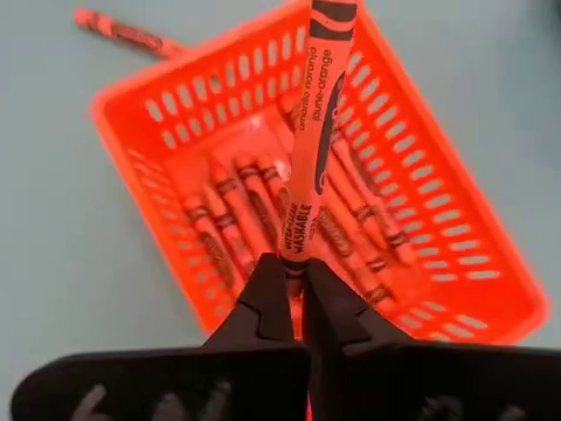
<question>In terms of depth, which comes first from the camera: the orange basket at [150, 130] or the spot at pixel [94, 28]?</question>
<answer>the orange basket at [150, 130]</answer>
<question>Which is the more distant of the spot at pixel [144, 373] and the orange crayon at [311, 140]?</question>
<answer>the orange crayon at [311, 140]</answer>
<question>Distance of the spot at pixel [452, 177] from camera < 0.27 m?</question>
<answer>yes</answer>
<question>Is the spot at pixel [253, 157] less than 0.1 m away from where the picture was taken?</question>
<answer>no</answer>
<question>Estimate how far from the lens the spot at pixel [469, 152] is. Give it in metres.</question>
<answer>0.210 m</answer>
